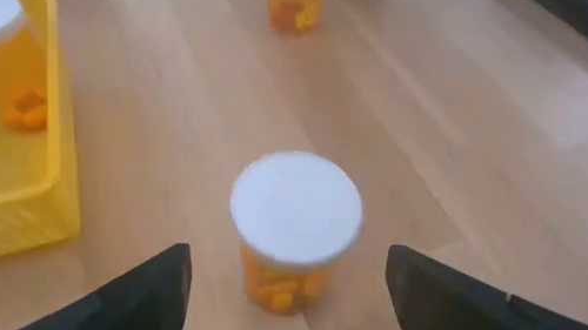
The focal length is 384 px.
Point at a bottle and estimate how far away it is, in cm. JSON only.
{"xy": [294, 228], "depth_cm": 12.6}
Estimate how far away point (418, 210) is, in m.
0.206
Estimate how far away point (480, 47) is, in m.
0.285
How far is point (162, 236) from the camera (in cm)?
19.7
